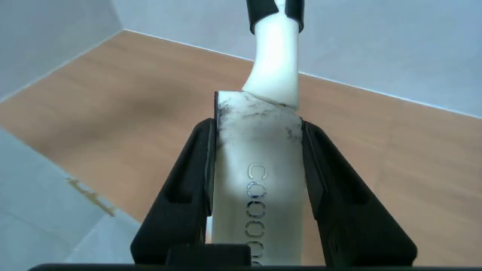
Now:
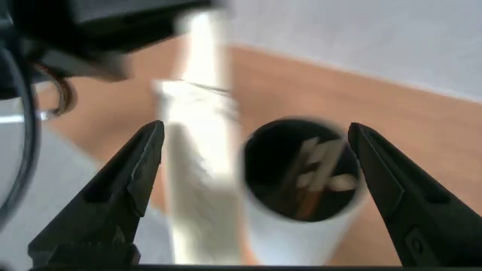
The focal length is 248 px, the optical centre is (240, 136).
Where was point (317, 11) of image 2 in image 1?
hidden
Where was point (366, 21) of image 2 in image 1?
[327, 32]
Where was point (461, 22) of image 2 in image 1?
[407, 36]
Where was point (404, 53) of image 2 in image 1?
[362, 62]
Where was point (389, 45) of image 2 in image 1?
[349, 55]
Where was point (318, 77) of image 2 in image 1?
hidden
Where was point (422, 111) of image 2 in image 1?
[380, 115]
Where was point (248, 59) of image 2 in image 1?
[223, 65]
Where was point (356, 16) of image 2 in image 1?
[318, 28]
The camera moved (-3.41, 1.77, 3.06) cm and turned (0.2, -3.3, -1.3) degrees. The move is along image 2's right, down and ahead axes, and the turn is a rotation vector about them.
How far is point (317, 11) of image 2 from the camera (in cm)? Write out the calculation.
In image 1: hidden, so can't triangulate
Depth by eye: about 63.0 cm
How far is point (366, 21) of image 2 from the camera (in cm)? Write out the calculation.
In image 1: (327, 32)
Lens distortion: small
Corrected for the turn = (327, 32) rotated by (-0.2, 3.3, 1.3) degrees = (346, 33)
Parallax in x = 346 - 366 = -20 px
Pixels from centre = 346 - 240 = 106 px
Depth = (focal length * move right - pixels from centre * move ahead) / parallax = (248 * (-3.41) - 106 * 3.06) / (-20) = (-845.68 - 324.36) / (-20) = -1170.04 / (-20) = 58.5 cm
